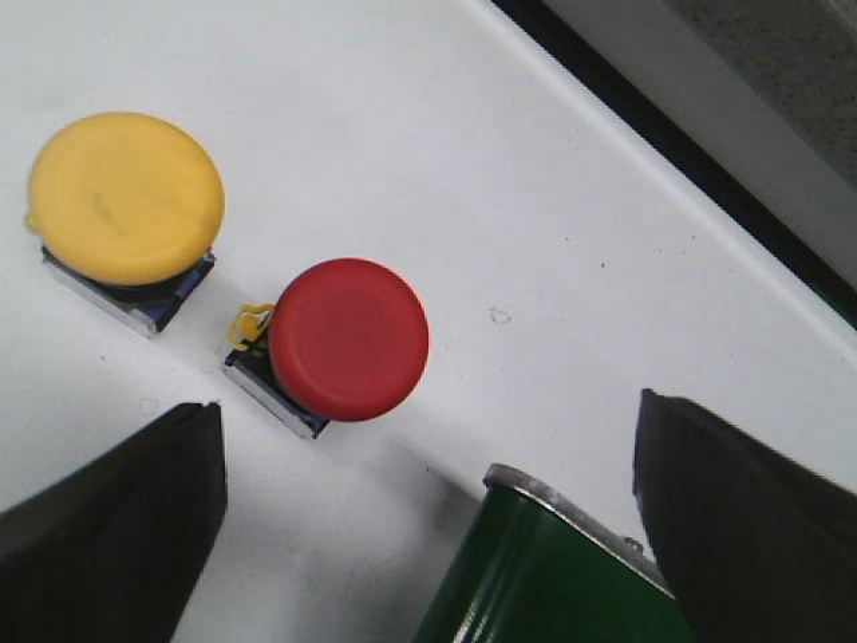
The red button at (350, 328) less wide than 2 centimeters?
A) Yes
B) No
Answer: B
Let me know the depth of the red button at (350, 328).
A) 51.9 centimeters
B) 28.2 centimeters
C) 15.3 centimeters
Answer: C
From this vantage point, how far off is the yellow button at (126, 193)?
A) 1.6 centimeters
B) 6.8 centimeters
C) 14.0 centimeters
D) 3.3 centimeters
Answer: C
